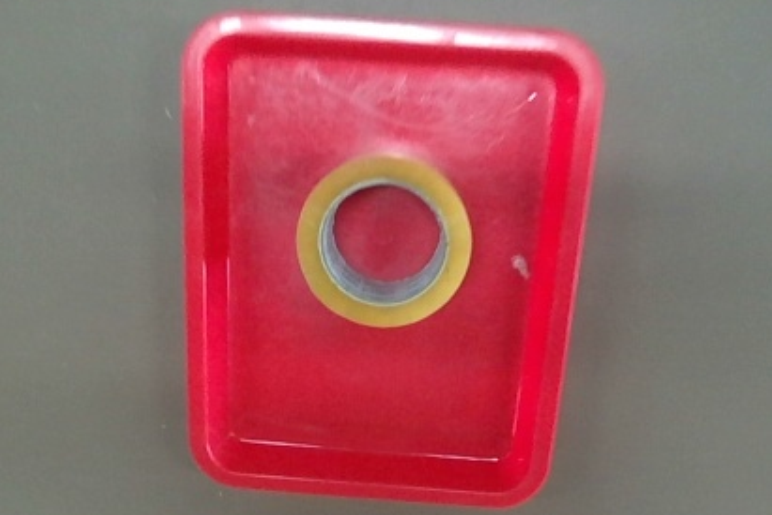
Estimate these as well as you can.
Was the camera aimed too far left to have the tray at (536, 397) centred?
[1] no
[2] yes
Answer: 2
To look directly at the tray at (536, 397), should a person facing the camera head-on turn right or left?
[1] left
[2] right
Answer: 1
